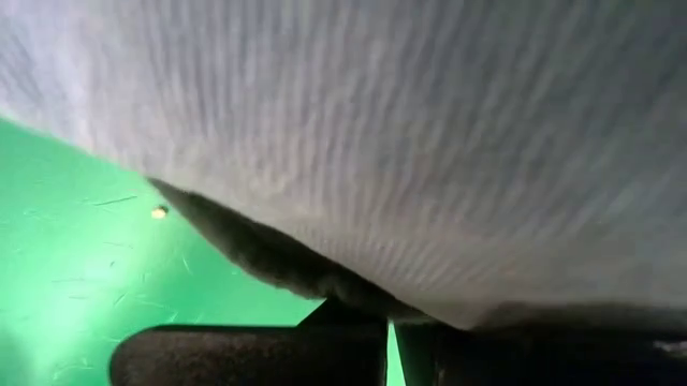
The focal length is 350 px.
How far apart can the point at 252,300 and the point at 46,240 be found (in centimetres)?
7.7

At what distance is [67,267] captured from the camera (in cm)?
12.9

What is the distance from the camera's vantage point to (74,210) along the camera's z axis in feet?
0.396

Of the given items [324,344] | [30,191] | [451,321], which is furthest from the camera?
[30,191]

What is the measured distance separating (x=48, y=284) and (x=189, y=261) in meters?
0.055

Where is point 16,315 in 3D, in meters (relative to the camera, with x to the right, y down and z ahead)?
(-0.130, 0.047, 0.136)

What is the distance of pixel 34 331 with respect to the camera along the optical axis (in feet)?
0.458

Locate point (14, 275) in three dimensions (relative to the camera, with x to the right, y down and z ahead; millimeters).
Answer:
(-125, 29, 129)

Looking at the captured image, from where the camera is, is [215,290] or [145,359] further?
[215,290]

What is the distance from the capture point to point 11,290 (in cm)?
13.1

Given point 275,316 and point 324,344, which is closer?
point 324,344

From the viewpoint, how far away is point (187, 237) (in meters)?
0.127

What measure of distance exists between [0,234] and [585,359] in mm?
171

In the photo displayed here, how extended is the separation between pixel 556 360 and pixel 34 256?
164mm

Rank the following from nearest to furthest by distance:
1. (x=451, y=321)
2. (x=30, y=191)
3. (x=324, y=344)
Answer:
(x=324, y=344) < (x=451, y=321) < (x=30, y=191)

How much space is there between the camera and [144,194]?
120 millimetres

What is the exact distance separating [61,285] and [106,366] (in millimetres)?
43

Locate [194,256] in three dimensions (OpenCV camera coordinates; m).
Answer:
(-0.057, 0.023, 0.131)

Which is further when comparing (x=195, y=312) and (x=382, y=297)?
(x=195, y=312)

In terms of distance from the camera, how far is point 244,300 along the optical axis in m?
0.141

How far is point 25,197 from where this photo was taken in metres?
0.118

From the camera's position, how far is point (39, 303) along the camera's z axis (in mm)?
135

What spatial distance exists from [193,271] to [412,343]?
0.094 meters
